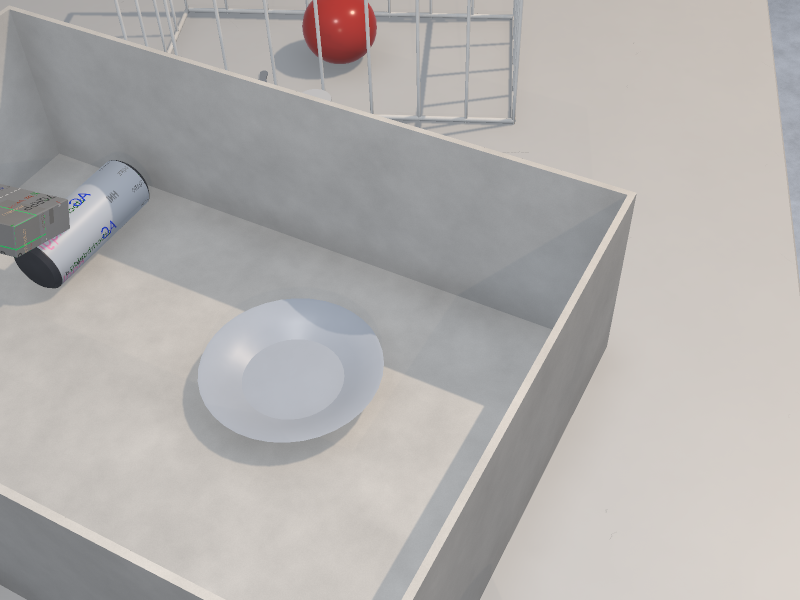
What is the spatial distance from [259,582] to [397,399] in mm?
186

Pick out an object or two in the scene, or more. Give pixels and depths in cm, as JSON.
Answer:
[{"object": "can", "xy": [87, 223], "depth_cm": 89.2}]

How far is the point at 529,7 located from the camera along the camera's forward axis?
121.2 cm

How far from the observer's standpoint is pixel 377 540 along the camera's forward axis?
71.5 cm

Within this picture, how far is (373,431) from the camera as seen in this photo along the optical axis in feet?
2.562

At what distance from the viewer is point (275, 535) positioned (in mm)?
720

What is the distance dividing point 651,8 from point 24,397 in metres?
0.845

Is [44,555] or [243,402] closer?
[44,555]

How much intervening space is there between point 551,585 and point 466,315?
10.11 inches

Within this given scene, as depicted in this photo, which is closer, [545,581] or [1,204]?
[545,581]

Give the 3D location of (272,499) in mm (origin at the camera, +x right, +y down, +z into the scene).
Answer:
(-95, 149, 741)

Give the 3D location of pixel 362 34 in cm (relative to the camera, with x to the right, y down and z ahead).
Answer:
(-4.1, -29.2, 109.3)

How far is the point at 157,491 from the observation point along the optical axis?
2.454 feet

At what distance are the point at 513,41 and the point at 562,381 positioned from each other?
1.896 feet

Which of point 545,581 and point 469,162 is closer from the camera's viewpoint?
point 545,581

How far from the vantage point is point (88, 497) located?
2.447 feet

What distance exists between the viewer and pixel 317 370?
0.819 m

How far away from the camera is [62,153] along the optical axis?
1030 millimetres
